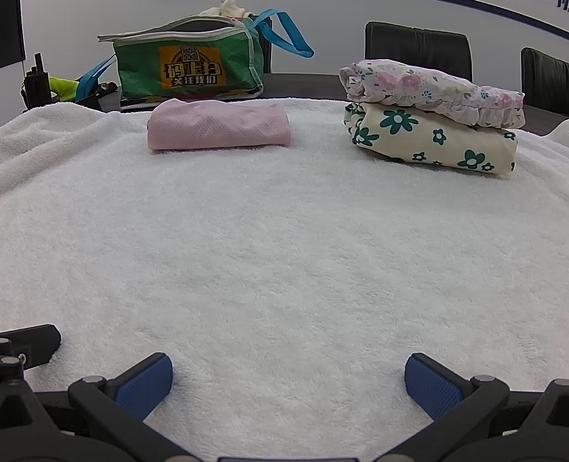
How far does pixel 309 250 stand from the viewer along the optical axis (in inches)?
8.74

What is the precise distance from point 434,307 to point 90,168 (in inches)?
14.24

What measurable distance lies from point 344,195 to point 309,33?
2.38 meters

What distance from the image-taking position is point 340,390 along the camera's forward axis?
0.453 ft

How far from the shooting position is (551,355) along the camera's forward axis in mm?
143

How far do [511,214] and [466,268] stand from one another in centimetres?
10.5

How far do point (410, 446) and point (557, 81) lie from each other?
1.75 meters

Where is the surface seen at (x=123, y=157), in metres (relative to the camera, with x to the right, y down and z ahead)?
(-0.182, -0.086, 0.380)

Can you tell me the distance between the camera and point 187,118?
1.213ft

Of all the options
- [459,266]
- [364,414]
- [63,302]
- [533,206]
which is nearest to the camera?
[364,414]

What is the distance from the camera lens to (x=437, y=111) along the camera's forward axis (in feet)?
1.02

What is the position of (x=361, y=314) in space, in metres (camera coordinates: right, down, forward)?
(0.039, 0.041, 0.176)

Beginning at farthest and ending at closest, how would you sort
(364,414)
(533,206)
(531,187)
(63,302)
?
(531,187) → (533,206) → (63,302) → (364,414)

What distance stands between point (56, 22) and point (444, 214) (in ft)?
9.51

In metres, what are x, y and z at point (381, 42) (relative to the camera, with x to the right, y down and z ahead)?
(0.417, -0.837, 1.412)

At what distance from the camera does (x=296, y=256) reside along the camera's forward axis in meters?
0.22

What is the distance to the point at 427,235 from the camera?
236mm

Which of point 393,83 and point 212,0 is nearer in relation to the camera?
point 393,83

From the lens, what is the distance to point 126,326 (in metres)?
0.17

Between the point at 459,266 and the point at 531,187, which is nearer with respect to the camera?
the point at 459,266

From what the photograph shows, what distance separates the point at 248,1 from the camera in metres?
2.15

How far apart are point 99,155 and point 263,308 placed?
0.33 m

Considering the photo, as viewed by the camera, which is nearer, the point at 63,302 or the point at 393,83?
the point at 63,302
